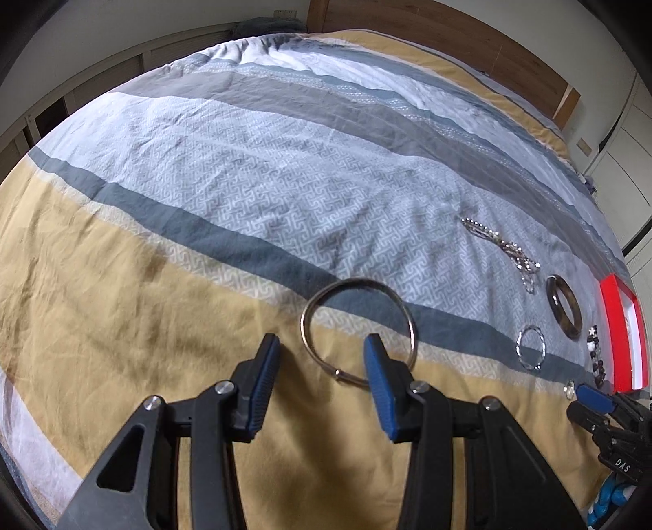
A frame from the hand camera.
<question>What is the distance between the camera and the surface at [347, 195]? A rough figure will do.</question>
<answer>Approximately 19 cm.</answer>
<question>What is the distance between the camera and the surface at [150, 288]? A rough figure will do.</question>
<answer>Approximately 12 cm.</answer>
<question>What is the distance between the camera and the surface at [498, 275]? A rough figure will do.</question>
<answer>Approximately 17 cm.</answer>
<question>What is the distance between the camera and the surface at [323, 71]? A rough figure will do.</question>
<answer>Approximately 41 cm.</answer>
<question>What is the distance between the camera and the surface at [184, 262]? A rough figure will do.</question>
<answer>Approximately 13 cm.</answer>
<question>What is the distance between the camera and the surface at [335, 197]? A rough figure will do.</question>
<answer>Approximately 18 cm.</answer>
